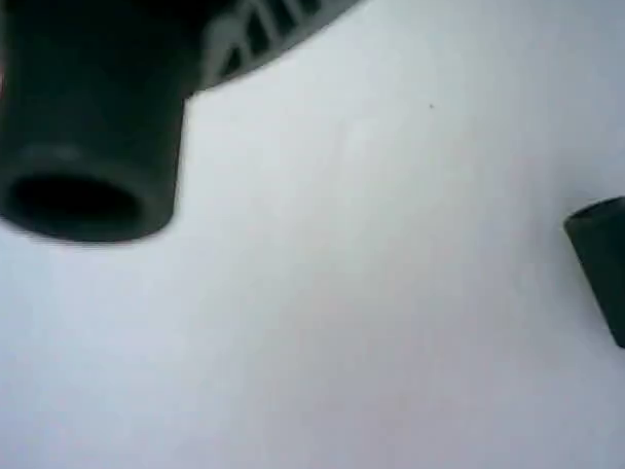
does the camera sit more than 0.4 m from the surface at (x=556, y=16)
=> no
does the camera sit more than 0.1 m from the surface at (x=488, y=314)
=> yes
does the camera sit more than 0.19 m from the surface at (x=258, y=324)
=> yes
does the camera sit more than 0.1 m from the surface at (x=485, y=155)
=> yes
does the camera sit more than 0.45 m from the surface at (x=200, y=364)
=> no
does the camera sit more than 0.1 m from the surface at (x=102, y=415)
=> yes
